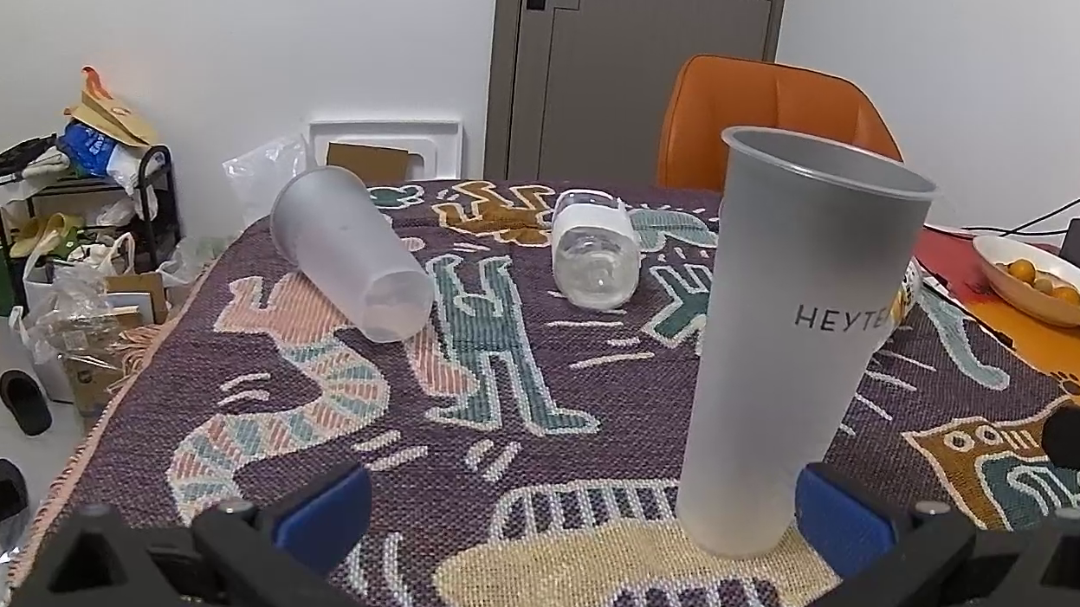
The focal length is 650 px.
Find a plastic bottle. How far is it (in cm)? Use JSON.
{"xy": [596, 258], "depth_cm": 45.9}
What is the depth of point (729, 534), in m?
0.27
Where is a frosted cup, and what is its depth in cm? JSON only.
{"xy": [818, 219], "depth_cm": 19.5}
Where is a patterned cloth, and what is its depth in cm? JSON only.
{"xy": [519, 438], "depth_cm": 34.0}
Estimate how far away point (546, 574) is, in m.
0.26
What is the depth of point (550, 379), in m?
0.39
